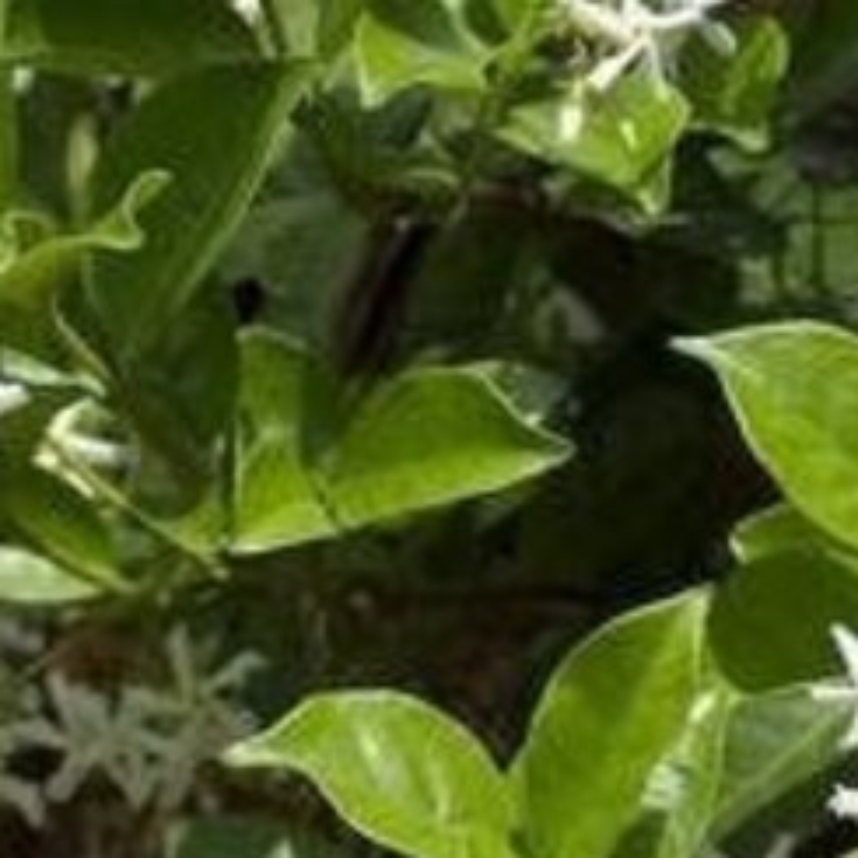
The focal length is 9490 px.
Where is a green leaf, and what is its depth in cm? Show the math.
Position in the image: (365, 446)
Edges: (232, 457), (562, 439)
Span in the image = √((562 − 232)² + (457 − 439)²) = 330 px
Physical span ≈ 5.3 cm
Distance from the camera = focal length × physical span ÷ span in the image = 9490 × 5.3 ÷ 330 = 152.4 cm
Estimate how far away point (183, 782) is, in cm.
162.7
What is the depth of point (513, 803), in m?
1.50
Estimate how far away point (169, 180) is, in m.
1.49
